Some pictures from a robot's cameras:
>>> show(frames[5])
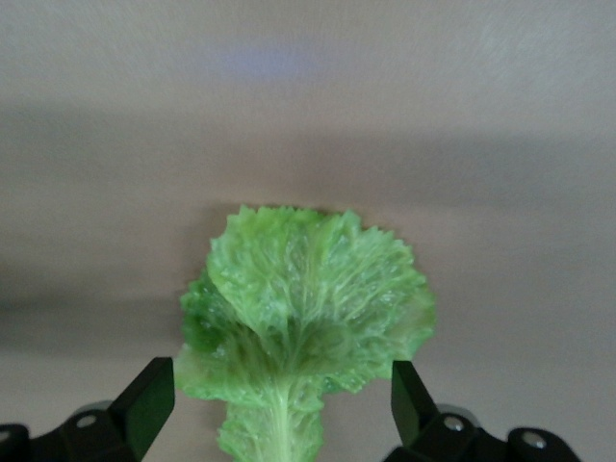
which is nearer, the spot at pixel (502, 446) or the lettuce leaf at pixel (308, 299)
spot at pixel (502, 446)
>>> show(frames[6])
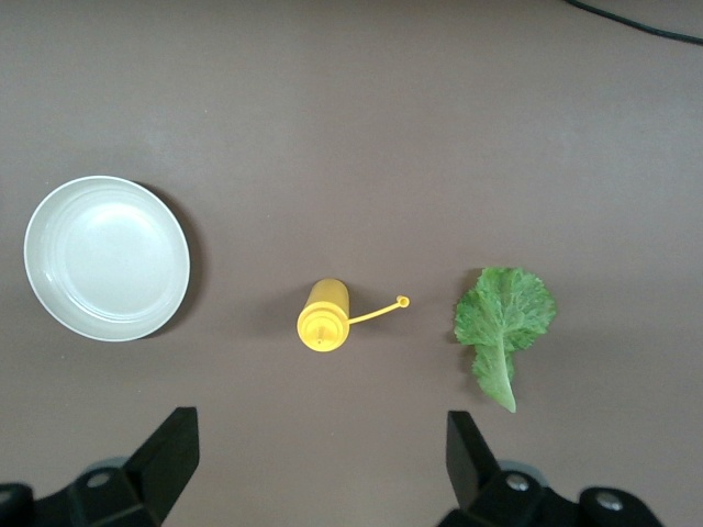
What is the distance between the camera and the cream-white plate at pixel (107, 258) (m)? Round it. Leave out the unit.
0.52
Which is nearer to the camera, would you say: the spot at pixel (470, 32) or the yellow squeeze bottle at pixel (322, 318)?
yellow squeeze bottle at pixel (322, 318)
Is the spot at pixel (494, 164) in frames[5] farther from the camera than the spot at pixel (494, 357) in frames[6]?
No
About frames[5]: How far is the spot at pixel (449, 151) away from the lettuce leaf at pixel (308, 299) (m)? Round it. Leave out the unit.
0.09
